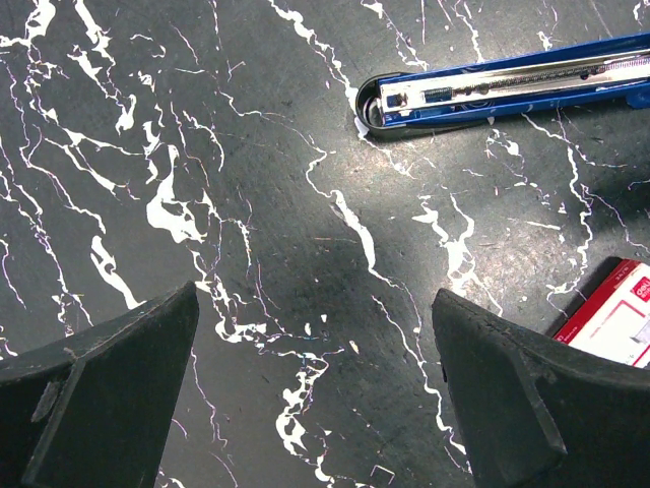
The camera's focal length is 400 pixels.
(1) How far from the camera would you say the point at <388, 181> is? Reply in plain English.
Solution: The distance between the camera and the point at <388, 181> comes out to 0.220 m.
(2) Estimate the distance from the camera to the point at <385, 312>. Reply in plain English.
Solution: Measured from the camera, the point at <385, 312> is 0.228 m away.
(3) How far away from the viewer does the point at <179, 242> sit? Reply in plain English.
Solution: Measured from the camera, the point at <179, 242> is 0.237 m away.
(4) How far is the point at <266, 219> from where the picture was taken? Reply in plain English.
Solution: The camera sees the point at <266, 219> at a depth of 0.230 m.
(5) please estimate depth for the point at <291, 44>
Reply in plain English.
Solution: From the viewpoint of this photo, the point at <291, 44> is 0.219 m away.
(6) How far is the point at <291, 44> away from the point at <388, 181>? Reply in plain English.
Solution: The Euclidean distance from the point at <291, 44> to the point at <388, 181> measures 0.093 m.
